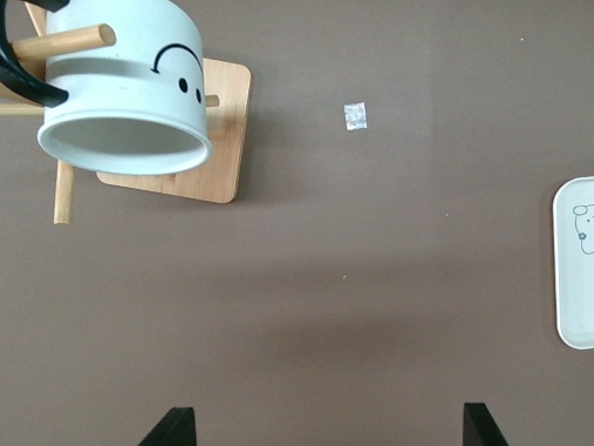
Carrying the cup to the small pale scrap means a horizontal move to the right in the frame.
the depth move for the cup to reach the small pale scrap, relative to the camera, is farther
